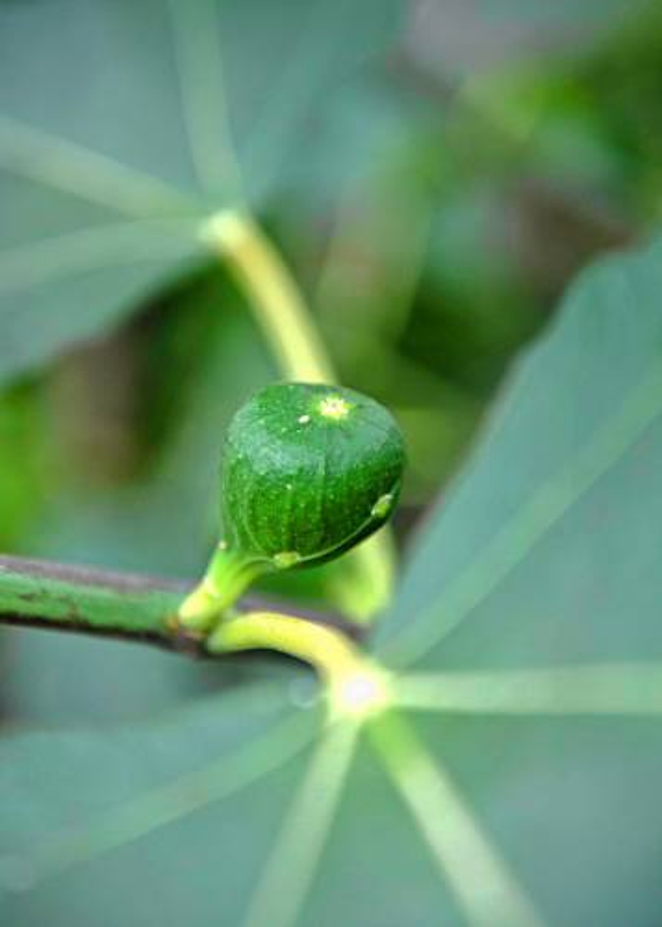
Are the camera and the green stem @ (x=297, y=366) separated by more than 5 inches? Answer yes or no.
Yes

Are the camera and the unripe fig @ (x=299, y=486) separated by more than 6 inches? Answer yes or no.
Yes

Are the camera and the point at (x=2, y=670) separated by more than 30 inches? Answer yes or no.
No

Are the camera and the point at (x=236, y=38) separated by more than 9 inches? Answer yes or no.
Yes

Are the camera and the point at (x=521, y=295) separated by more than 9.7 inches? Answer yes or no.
Yes

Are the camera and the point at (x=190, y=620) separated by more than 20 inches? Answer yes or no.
No

